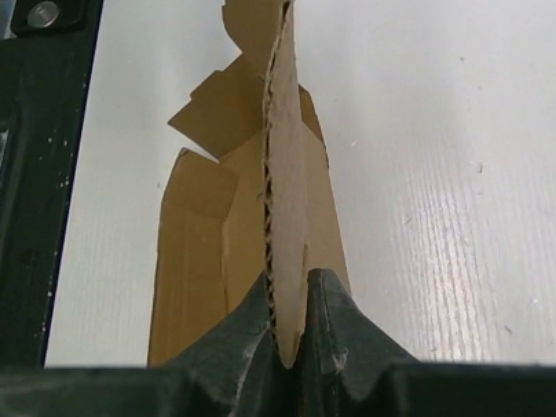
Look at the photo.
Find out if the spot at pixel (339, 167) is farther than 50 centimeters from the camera Nope.
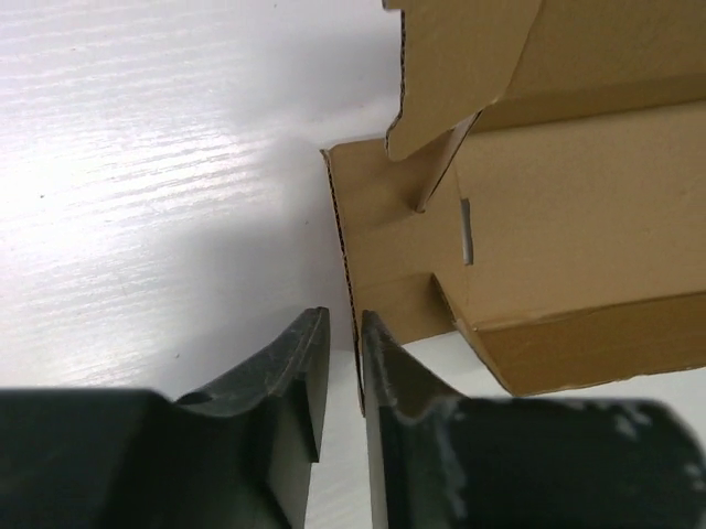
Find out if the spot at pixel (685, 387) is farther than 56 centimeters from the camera Nope.
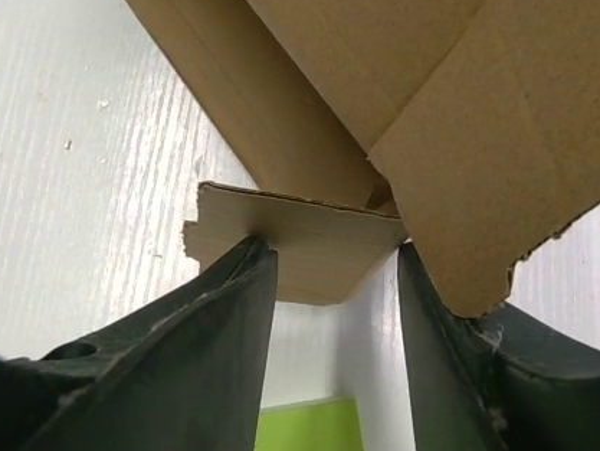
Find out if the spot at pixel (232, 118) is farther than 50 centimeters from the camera Nope.
